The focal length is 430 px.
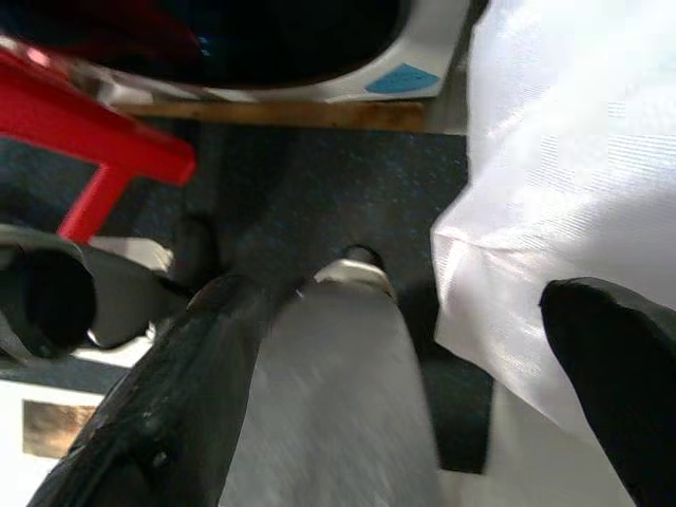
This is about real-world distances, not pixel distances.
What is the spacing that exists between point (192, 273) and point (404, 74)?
1.345ft

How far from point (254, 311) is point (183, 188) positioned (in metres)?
0.632

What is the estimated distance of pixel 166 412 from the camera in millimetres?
56

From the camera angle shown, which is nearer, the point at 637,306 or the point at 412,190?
the point at 637,306

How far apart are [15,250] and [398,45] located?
410 mm

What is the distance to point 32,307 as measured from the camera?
302 millimetres

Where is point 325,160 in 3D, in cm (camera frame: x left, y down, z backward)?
(1.9, -13.2, -62.8)

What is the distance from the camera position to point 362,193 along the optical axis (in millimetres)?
623

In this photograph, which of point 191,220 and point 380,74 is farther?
point 191,220

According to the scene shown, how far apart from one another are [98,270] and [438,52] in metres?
0.436

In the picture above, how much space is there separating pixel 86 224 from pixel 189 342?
0.571m

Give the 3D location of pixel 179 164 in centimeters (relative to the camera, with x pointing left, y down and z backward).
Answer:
(23.9, -12.8, -63.5)

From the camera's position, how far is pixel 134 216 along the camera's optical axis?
68.3 cm

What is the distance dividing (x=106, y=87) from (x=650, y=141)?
95.4cm

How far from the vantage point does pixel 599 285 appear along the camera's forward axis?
0.085m

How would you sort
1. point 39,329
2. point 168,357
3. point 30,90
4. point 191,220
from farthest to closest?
point 191,220 → point 30,90 → point 39,329 → point 168,357

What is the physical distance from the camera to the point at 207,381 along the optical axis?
0.063 meters

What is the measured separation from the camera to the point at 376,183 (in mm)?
619

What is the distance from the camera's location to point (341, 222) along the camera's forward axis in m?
0.630

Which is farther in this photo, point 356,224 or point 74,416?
point 74,416

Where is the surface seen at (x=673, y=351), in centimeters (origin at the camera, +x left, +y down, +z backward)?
(-5.1, 1.5, -6.5)

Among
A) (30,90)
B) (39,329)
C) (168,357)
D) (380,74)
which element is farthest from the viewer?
(380,74)

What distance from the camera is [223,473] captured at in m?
0.072
